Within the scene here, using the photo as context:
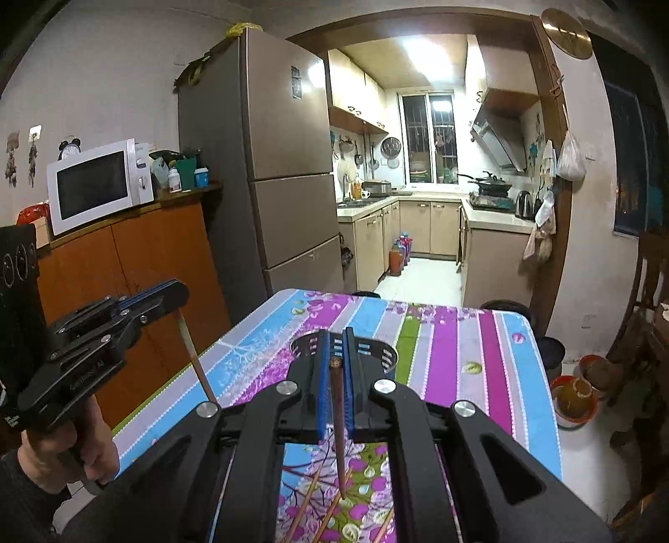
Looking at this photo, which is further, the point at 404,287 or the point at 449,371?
the point at 404,287

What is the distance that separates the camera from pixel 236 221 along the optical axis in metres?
0.984

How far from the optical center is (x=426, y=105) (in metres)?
2.761

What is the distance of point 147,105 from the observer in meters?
0.808

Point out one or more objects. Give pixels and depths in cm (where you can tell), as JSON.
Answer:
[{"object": "fridge", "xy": [267, 167], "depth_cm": 89.1}, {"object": "microwave", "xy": [98, 183]}, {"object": "orange cabinet", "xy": [138, 260], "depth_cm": 70.4}, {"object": "striped floral cloth", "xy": [459, 346], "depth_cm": 50.6}, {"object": "holder", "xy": [374, 348]}]

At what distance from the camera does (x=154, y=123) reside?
0.888 meters

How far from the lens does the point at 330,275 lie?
4.564ft

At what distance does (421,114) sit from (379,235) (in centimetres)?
205.2

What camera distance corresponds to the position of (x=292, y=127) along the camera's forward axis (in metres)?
0.959

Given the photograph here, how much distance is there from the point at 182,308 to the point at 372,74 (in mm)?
3027

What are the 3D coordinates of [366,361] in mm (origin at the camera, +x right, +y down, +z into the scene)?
(12, 33, 96)

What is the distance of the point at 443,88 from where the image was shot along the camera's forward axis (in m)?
2.503

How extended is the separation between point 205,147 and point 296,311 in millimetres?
859

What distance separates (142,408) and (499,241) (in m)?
1.805

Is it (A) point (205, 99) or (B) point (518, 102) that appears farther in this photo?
(B) point (518, 102)

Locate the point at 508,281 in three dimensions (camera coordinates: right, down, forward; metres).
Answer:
(1.148, 0.036, 1.428)

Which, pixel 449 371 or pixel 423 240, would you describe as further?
pixel 423 240

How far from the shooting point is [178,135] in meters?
1.041
